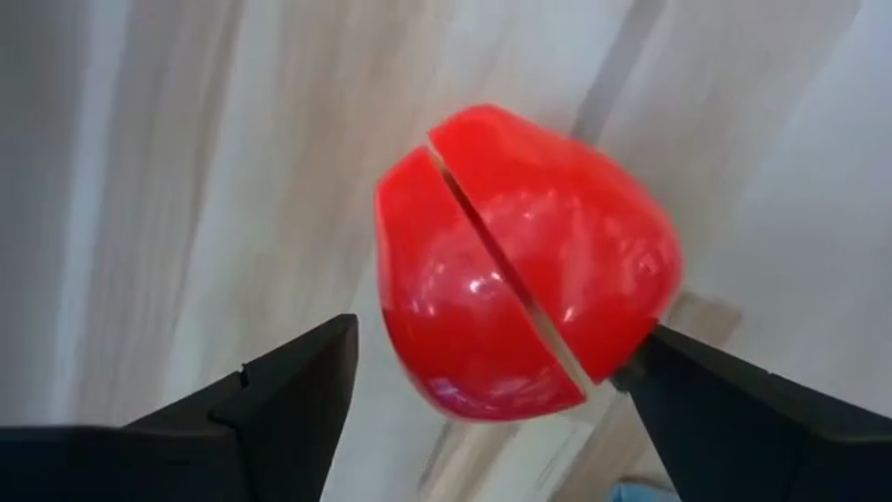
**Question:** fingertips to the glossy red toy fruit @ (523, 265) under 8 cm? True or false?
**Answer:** True.

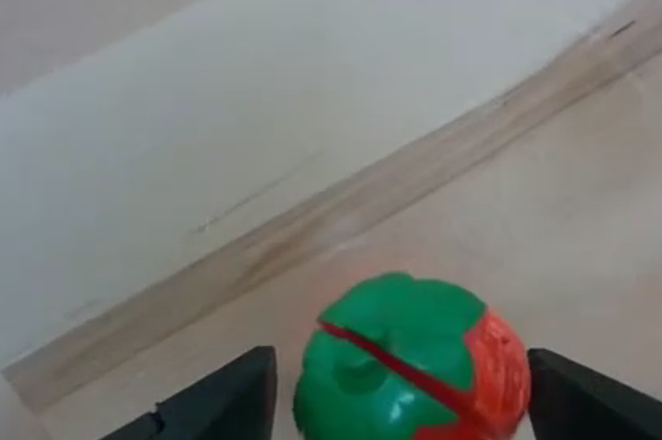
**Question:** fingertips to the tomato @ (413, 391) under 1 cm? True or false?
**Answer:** False.

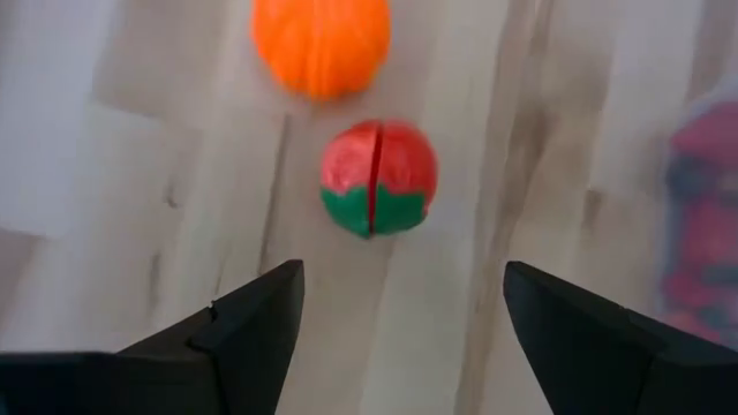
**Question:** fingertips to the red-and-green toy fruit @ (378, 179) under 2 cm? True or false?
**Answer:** False.

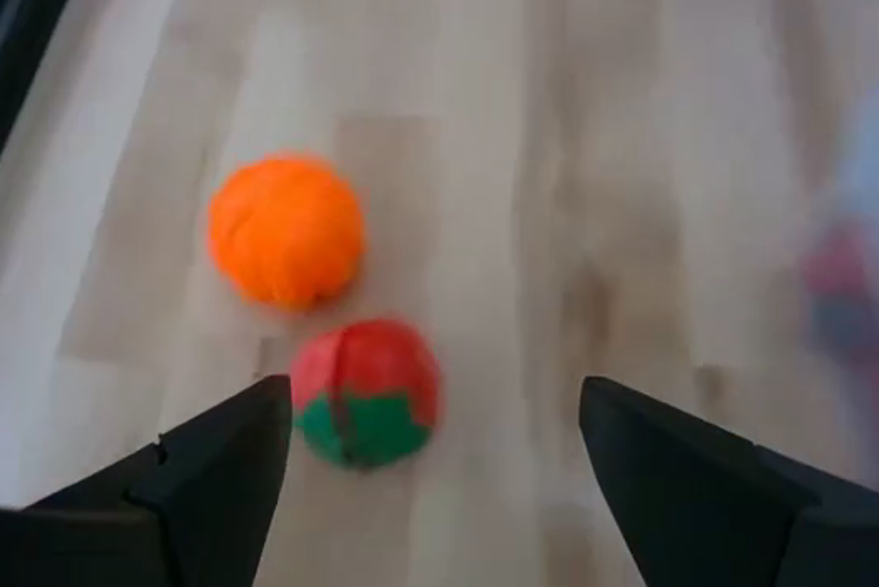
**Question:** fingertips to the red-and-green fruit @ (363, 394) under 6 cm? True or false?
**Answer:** True.

